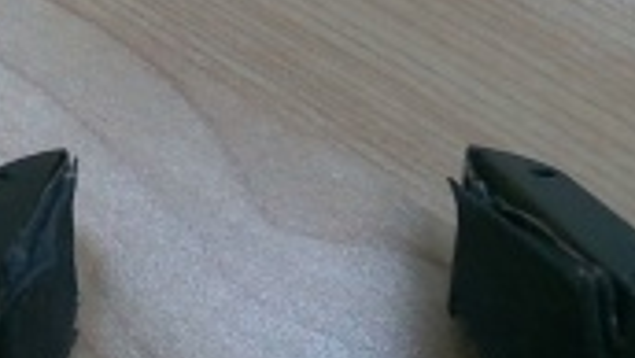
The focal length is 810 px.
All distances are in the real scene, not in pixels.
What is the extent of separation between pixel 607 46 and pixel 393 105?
36 mm

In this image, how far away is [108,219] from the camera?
0.367 feet

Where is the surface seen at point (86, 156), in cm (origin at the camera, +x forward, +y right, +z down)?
(11.5, -3.4, -0.3)

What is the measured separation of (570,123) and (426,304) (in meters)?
0.037

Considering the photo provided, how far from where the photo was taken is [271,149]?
11.9 centimetres

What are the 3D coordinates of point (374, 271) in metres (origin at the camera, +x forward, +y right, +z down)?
(0.114, 0.007, 0.013)

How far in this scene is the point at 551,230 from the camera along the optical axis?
8.0 cm

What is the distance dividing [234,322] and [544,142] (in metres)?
0.054

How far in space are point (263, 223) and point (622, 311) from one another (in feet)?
0.181

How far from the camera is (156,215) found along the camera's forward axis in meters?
0.113

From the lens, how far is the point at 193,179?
0.116 metres

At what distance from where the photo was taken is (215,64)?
12.4cm

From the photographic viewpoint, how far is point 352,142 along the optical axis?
0.121 m

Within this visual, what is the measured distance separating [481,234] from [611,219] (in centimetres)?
1.3

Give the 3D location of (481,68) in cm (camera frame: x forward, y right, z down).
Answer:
(12.9, 2.5, -1.7)

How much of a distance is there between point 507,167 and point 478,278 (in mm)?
12

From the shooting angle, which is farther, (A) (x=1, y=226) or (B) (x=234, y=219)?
(B) (x=234, y=219)

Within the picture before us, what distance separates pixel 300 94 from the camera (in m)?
0.123

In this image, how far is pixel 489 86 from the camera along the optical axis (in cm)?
12.8

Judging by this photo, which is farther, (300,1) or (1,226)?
(300,1)

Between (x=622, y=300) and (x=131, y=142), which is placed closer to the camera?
(x=622, y=300)
